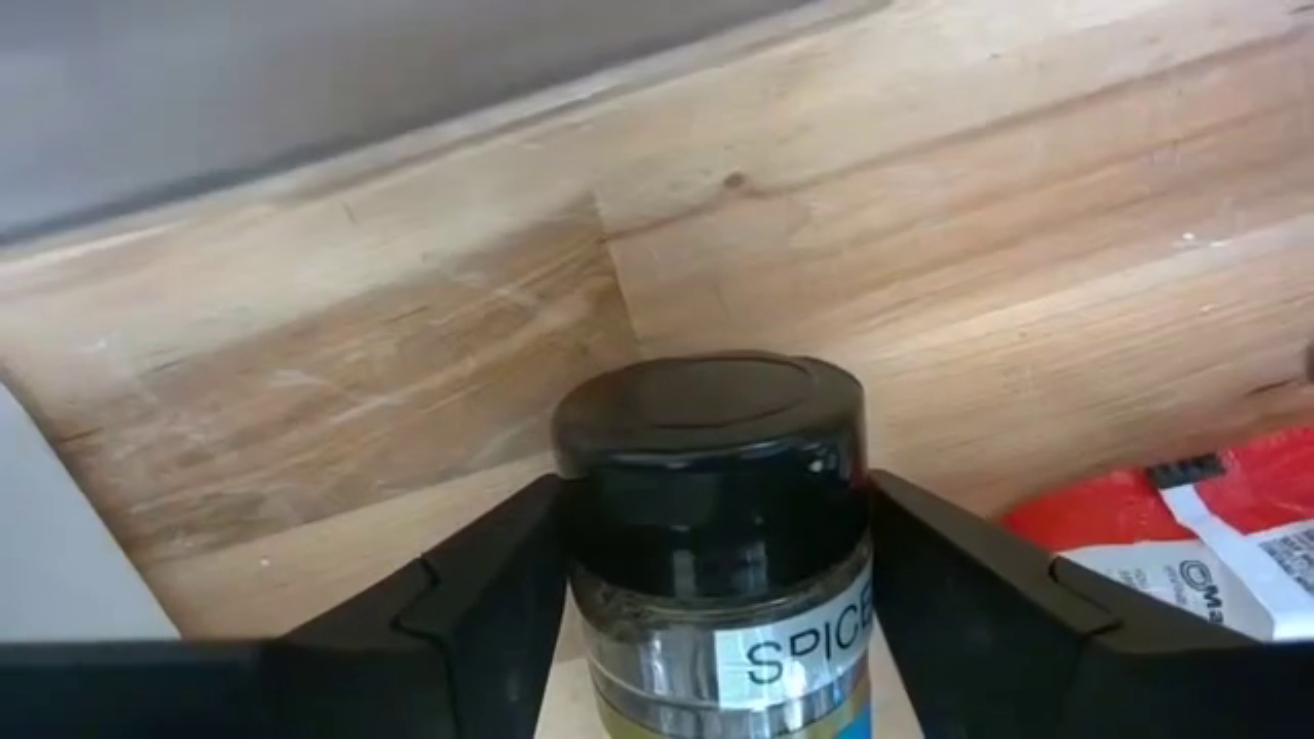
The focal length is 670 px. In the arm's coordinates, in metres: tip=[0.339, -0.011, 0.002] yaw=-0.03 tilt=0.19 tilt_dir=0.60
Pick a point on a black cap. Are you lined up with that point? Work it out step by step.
Black cap: pixel (709, 442)
Where the gripper would land: (722, 492)
Error right in the image ≈ -0.007 m
Error up in the image ≈ 0.016 m
Image right, in the arm's axes = (cos(yaw), sin(yaw)) = (cos(-0.03), sin(-0.03)) = (1.000, -0.030)
Image up, in the arm's axes = (-sin(yaw), cos(yaw)) = (0.030, 1.000)
Move = error right × image right + error up × image up = -0.007 × (1.000, -0.030) + 0.016 × (0.030, 1.000) = (-0.007, 0.016) m
Target = tip + move = (0.339, -0.011) + (-0.007, 0.016) = (0.332, 0.005) m
Distance to move = √((-0.007)² + 0.016²) = 0.017 m
Lined up (within 0.02 m)? 0.017 < 0.02, so yes
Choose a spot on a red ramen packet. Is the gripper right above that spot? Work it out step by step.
Red ramen packet: pixel (1193, 530)
Where the gripper would land: (722, 492)
Error right in the image ≈ 0.083 m
Error up in the image ≈ -0.011 m
Image right, in the arm's axes = (cos(yaw), sin(yaw)) = (cos(-0.03), sin(-0.03)) = (1.000, -0.030)
Image up, in the arm's axes = (-sin(yaw), cos(yaw)) = (0.030, 1.000)
Move = error right × image right + error up × image up = 0.083 × (1.000, -0.030) + (-0.011) × (0.030, 1.000) = (0.083, -0.013) m
Target = tip + move = (0.339, -0.011) + (0.083, -0.013) = (0.422, -0.024) m
Distance to move = √(0.083² + (-0.013)²) = 0.084 m
Lined up (within 0.02 m)? 0.084 ≥ 0.02, so no
